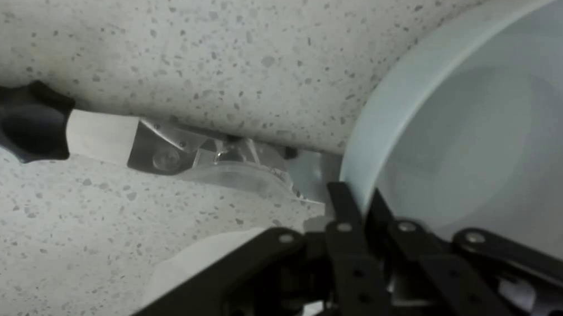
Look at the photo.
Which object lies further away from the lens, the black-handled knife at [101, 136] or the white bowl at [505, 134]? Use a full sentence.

Of the black-handled knife at [101, 136] and the white bowl at [505, 134], the one sitting further away is the white bowl.

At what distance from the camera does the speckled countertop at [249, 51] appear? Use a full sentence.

By my estimate, the speckled countertop at [249, 51] is 183mm from the camera.

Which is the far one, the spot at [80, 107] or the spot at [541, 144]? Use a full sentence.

Between the spot at [80, 107] and the spot at [541, 144], the object deeper in the scene is the spot at [541, 144].

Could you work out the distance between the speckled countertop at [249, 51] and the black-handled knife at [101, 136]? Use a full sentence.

A string stretched from the speckled countertop at [249, 51] to the black-handled knife at [101, 136] would measure 75mm.

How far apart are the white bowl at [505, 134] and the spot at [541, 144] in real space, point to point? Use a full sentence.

The estimated distance from the spot at [541, 144] to the white bowl at [505, 134] is 20mm.

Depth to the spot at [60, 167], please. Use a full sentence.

The spot at [60, 167] appears at a camera distance of 187mm.

